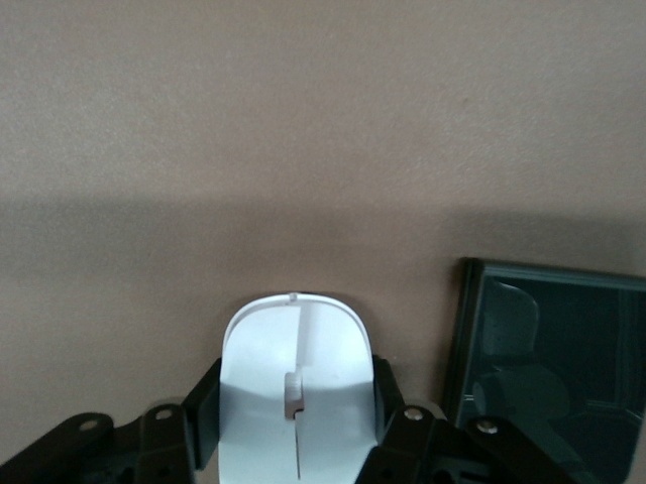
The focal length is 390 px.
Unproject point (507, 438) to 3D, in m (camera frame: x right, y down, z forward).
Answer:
(0.048, 0.051, 0.103)

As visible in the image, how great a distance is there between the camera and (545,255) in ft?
0.478

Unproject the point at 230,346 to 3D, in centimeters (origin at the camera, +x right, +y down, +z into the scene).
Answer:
(-3.4, 3.6, 13.9)

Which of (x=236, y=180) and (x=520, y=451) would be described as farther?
(x=236, y=180)

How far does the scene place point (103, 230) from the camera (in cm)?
14.1

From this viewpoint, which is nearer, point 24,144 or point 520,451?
point 520,451

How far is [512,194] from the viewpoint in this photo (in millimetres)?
142

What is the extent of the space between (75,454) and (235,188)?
0.294 feet

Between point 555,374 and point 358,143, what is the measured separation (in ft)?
0.355

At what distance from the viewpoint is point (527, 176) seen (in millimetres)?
142

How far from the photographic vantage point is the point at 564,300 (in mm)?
134

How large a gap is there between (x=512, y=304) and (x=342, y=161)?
77 mm

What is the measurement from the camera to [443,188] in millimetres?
141

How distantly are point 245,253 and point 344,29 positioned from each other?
0.280 feet

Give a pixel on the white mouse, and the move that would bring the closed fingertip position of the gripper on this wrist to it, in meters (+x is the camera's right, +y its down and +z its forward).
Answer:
[296, 389], offset (0.000, -0.012, -0.028)

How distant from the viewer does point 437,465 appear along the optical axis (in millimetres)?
103

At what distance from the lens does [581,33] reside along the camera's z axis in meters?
0.135
